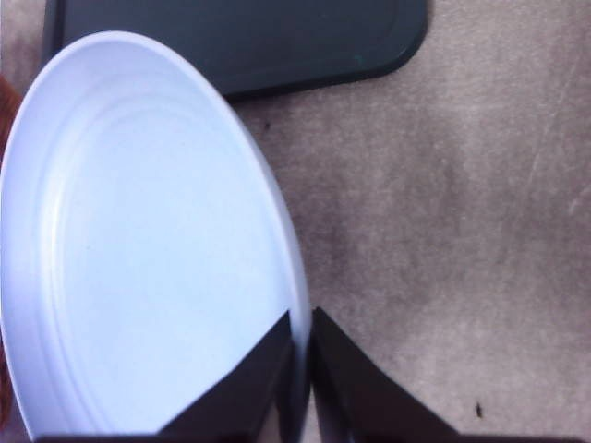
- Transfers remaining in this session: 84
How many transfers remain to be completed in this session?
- There are 84 transfers remaining in this session.
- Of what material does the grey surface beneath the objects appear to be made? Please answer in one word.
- Concrete
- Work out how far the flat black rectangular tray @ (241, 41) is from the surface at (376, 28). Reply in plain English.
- Between the flat black rectangular tray @ (241, 41) and the surface at (376, 28), the distance is 0.08 m.
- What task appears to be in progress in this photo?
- The gripper appears to be handling a white plate.
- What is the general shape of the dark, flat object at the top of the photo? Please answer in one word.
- Rectangular
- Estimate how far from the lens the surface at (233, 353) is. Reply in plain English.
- The surface at (233, 353) sits 0.15 m from the camera.
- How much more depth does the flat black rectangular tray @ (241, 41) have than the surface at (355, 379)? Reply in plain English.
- The difference in camera distance, the flat black rectangular tray @ (241, 41) minus the surface at (355, 379), is 0.15 m.
